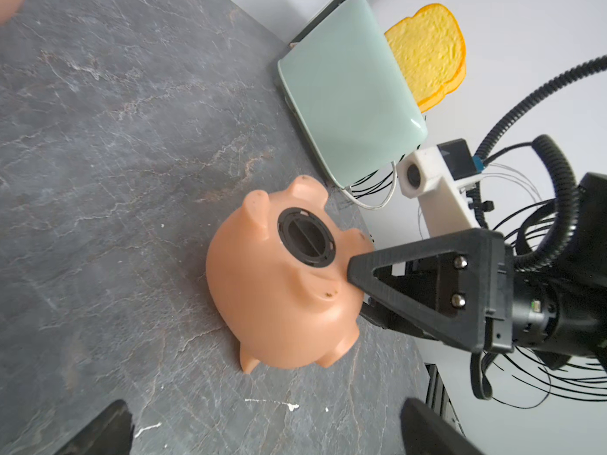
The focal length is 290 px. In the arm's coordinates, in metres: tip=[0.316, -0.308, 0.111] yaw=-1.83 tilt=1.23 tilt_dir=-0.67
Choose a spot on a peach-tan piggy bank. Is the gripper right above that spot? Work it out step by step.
Peach-tan piggy bank: at (280, 252)
Going straight down, the gripper lands at: (115, 417)
Gap right in the image ≈ 0.036 m
Gap up in the image ≈ 0.077 m
Image right, in the arm's axes = (cos(yaw), sin(yaw)) = (cos(-1.83), sin(-1.83)) = (-0.256, -0.967)
Image up, in the arm's axes = (-sin(yaw), cos(yaw)) = (0.967, -0.256)
Move = gap right × image right + gap up × image up = 0.036 × (-0.256, -0.967) + 0.077 × (0.967, -0.256) = (0.065, -0.055) m
Target = tip + move = (0.316, -0.308) + (0.065, -0.055) = (0.381, -0.363) m
Distance to move = √(0.065² + (-0.055)²) = 0.085 m
Lined up (within 0.02 m)? 0.085 ≥ 0.02, so no
